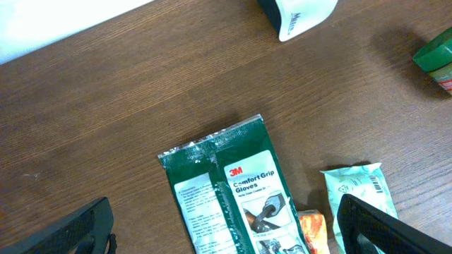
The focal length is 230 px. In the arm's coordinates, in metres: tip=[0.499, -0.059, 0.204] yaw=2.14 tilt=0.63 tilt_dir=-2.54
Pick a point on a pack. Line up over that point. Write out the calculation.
Pack: pixel (231, 192)
Where the gripper would land: (228, 181)
Gap right in the picture ≈ 0.004 m
Gap up in the picture ≈ -0.013 m
Picture right, in the arm's axes = (cos(yaw), sin(yaw)) = (cos(2.14), sin(2.14)) = (-0.539, 0.842)
Picture up, in the arm's axes = (-sin(yaw), cos(yaw)) = (-0.842, -0.539)
Move = gap right × picture right + gap up × picture up = 0.004 × (-0.539, 0.842) + (-0.013) × (-0.842, -0.539) = (0.009, 0.010) m
Goal = tip + move = (0.499, -0.059) + (0.009, 0.010) = (0.508, -0.049) m
Length of the move = √(0.009² + 0.010²) = 0.013 m
Lined up before moving (within 0.02 m)? 0.013 < 0.02, so yes
